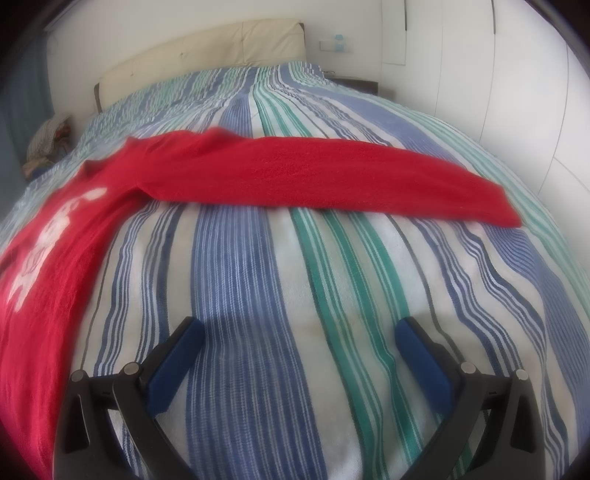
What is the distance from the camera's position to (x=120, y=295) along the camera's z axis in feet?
0.349

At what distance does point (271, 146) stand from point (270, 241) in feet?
0.424

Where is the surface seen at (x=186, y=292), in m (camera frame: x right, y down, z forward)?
(-0.058, 0.020, 0.108)

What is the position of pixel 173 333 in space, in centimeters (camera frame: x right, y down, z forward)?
(-5.1, 3.3, 8.1)

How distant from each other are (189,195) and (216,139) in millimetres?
107

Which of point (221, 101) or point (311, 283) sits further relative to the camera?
point (221, 101)

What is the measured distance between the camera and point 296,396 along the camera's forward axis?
7.3 cm

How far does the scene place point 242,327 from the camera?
9.5cm

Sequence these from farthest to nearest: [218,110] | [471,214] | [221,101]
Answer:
[221,101]
[218,110]
[471,214]

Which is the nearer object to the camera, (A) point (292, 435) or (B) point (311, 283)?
(A) point (292, 435)

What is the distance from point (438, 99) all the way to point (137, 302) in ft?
4.829

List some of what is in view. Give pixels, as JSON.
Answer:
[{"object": "cream headboard", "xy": [205, 47]}]

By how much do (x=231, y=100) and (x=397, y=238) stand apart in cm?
63.0

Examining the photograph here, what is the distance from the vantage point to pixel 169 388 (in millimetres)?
63

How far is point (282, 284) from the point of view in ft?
0.355

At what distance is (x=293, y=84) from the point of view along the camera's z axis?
683 mm

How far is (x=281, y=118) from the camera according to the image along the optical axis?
0.937 feet

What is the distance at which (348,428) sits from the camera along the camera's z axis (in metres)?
0.063
